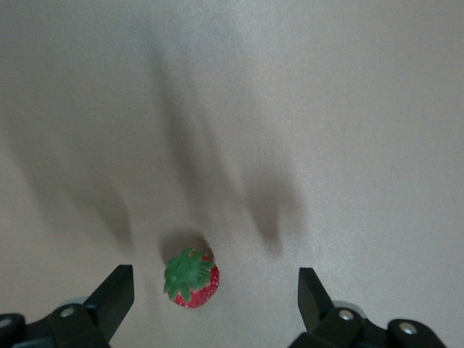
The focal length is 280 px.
Operator: For the fingers to point straight at the strawberry, how much horizontal and vertical travel is needed, in mm?
Robot: 13 mm to the left and 11 mm up
